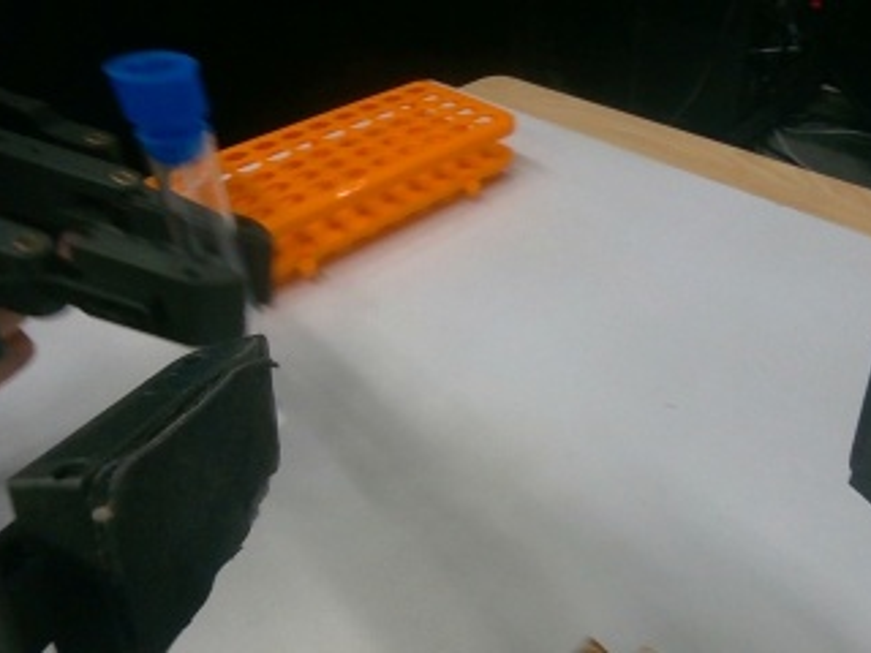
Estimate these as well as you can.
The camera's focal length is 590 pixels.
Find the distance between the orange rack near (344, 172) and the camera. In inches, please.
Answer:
15.3 in.
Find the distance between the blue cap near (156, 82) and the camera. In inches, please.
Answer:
4.6 in.
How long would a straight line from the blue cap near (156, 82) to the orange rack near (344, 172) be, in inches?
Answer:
11.0 in.
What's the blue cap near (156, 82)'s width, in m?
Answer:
0.016 m.
